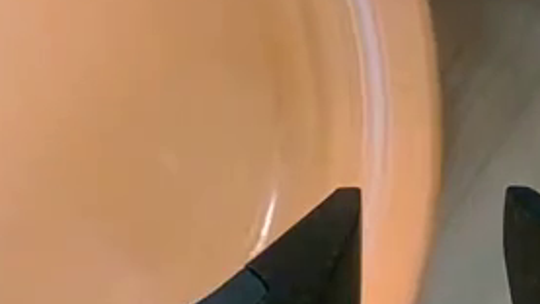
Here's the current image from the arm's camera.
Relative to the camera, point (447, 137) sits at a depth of 146 mm.
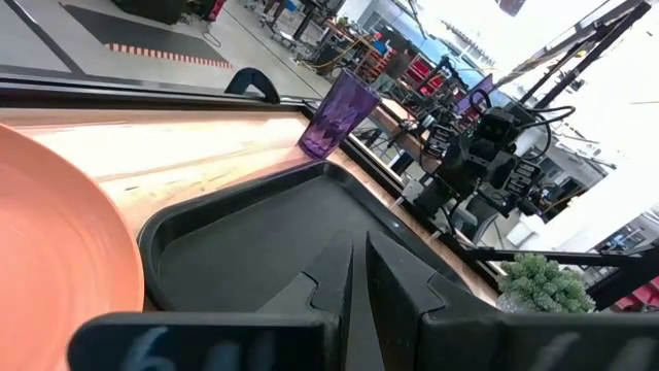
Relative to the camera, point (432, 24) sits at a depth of 4138 mm.
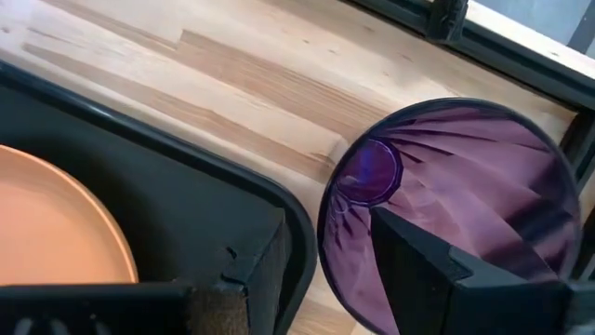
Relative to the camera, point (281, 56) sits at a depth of 248 mm.
